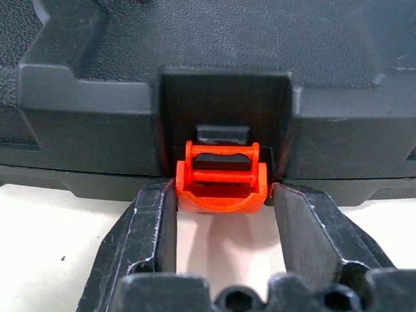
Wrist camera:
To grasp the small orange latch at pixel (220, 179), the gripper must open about 3 centimeters.
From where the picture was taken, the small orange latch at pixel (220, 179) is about 10 centimeters away.
